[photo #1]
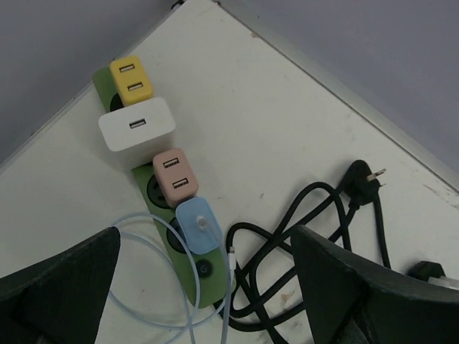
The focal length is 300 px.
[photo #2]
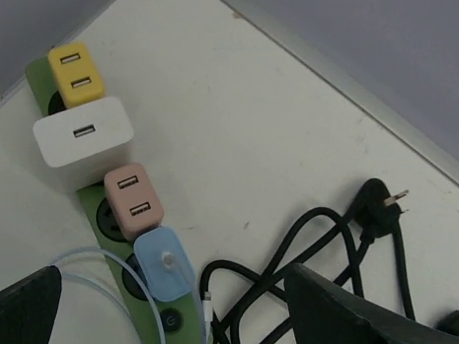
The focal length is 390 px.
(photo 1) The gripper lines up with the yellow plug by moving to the left.
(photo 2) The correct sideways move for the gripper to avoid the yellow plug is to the right.
